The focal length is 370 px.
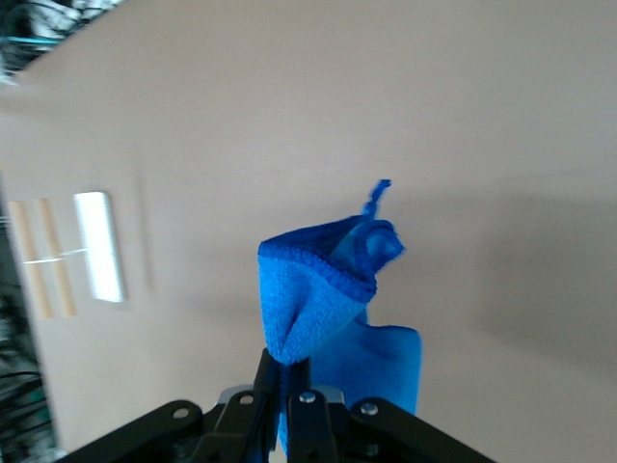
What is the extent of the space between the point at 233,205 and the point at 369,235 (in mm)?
431

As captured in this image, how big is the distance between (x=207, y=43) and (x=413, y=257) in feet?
1.367

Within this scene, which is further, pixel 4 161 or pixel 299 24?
pixel 4 161

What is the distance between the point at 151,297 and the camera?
28.82 inches

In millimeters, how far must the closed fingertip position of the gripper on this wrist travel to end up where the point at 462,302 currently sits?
285

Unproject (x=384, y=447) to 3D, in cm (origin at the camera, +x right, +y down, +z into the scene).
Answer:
(2.0, 5.8, 10.0)

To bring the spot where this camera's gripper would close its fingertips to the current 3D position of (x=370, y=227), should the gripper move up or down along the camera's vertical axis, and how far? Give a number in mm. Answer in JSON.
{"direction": "up", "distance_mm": 62}

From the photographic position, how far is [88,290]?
35.19 inches

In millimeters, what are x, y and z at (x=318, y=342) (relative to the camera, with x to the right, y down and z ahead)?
(3, 42, 142)

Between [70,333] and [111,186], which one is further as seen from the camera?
[70,333]

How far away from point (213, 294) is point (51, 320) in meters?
0.747

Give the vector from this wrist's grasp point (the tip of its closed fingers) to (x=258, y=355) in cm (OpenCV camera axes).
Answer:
(-7.0, 13.1, 41.8)

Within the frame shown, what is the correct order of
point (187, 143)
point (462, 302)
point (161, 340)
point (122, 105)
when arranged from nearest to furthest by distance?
point (462, 302), point (187, 143), point (122, 105), point (161, 340)

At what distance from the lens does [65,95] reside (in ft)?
2.633

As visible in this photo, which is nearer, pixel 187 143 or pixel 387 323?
pixel 387 323

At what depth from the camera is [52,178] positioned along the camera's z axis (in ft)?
2.971

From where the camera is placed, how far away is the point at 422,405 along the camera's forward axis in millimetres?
433

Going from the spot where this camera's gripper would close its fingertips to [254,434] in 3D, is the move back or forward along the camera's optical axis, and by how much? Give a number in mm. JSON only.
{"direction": "back", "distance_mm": 64}

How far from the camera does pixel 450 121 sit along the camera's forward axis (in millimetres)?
369

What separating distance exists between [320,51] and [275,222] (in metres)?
0.222

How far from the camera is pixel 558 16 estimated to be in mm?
308

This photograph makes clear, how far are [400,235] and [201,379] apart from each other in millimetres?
482

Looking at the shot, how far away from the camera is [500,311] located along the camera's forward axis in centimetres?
37.1

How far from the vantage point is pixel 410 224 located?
1.342ft

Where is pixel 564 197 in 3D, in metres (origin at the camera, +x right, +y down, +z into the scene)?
(0.224, -0.032, 0.326)

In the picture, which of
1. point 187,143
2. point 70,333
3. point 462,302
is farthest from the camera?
point 70,333

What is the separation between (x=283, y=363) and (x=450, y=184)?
0.297m
